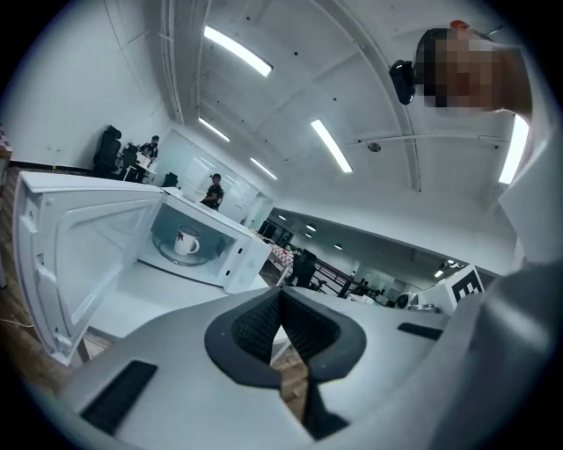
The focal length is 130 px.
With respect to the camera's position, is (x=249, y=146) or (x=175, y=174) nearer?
(x=175, y=174)

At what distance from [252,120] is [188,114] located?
274.3cm

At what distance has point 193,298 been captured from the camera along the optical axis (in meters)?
0.35

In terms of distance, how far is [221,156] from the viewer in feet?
15.68

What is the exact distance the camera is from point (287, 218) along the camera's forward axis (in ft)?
19.03

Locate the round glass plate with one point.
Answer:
[195,259]

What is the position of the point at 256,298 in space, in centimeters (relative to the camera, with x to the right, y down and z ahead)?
(-1.7, 5.2, 8.4)

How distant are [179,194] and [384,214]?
3524mm

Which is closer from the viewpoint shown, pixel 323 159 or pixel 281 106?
pixel 281 106

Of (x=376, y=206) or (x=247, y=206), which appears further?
(x=247, y=206)

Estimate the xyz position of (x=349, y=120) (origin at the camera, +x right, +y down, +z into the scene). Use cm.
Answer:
(137.8, -206.2, 210.2)

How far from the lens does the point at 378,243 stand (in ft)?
15.25

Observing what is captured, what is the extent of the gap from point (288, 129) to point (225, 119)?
270.9cm

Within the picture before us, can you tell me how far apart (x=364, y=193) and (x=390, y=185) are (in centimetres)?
68.0

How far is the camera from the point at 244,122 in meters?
3.82

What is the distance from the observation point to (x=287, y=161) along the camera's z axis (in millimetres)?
4858

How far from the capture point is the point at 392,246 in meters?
4.28

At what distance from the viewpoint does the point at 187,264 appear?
0.42 meters
